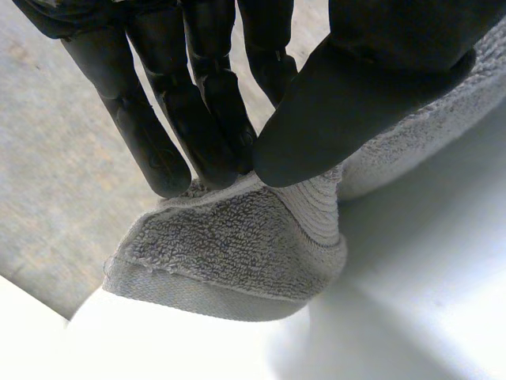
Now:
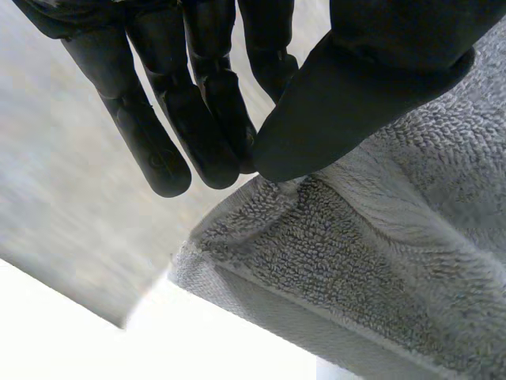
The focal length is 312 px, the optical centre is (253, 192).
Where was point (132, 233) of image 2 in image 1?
[84, 219]
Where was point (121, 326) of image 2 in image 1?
[66, 315]
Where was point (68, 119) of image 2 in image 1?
[22, 95]
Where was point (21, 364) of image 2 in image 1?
out of view
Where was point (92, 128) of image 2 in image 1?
[48, 107]
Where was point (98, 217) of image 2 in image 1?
[48, 199]
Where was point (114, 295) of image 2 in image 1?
[61, 282]
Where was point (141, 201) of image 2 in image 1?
[96, 186]
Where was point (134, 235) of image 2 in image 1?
[86, 220]
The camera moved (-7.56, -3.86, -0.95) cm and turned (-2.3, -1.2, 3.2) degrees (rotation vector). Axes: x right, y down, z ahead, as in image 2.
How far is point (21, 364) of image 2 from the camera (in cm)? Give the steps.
In image 1: out of view, so can't triangulate
Estimated depth ≈ 43.4 cm
